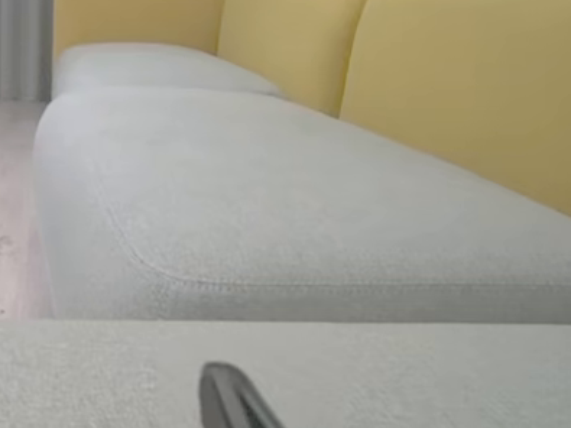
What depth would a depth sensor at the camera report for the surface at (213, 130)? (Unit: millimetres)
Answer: 1077
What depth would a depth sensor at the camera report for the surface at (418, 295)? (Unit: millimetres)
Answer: 680
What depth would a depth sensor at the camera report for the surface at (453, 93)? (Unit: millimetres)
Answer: 1333
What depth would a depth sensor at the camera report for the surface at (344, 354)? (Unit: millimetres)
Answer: 412
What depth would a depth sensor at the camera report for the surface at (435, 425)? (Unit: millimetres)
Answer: 341
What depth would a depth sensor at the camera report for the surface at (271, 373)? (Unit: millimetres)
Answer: 372
